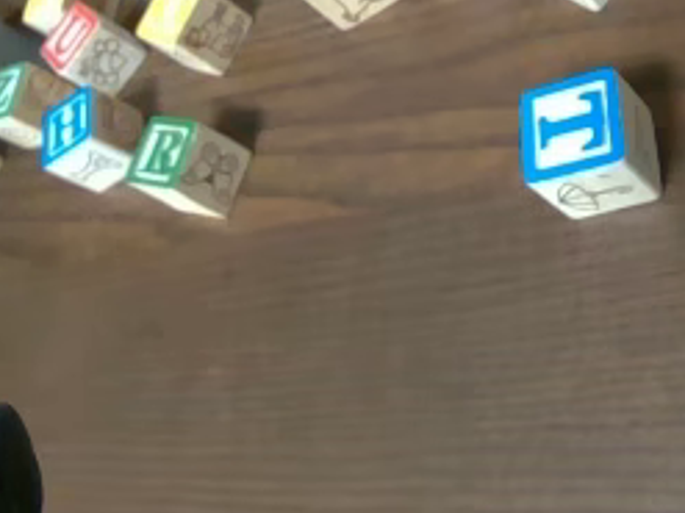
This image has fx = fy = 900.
(1) What width must the gripper clear to close on the blue-faced cube seen at column 589, row 142?
(a) 3.8 cm (b) 1.9 cm (c) 2.7 cm
Solution: (a)
